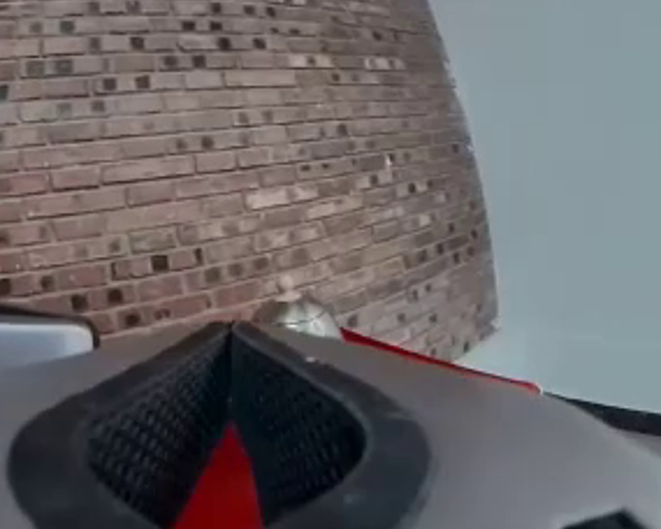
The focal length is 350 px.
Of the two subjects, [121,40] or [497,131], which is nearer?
[121,40]

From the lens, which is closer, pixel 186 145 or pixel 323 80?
pixel 186 145

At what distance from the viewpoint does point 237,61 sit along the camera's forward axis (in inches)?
33.08

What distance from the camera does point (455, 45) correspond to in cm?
132.0

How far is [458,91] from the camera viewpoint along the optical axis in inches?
55.31

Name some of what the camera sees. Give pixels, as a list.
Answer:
- kettle (293, 321)

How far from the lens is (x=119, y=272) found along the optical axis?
73.0cm

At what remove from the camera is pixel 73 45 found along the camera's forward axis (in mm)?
577

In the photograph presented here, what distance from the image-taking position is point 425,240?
1.296 metres

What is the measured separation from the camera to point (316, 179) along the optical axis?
1.016 m

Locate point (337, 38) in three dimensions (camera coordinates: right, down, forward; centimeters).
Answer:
(6.0, -74.8, 103.3)

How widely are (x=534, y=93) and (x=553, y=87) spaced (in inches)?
2.99

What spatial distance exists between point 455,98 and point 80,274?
1509 millimetres

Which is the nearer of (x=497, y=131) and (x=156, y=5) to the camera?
(x=156, y=5)

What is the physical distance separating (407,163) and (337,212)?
0.355 meters

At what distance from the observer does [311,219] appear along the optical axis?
3.336ft

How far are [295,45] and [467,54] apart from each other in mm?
802

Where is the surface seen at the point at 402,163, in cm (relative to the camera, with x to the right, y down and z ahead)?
(26.1, -33.9, 121.5)
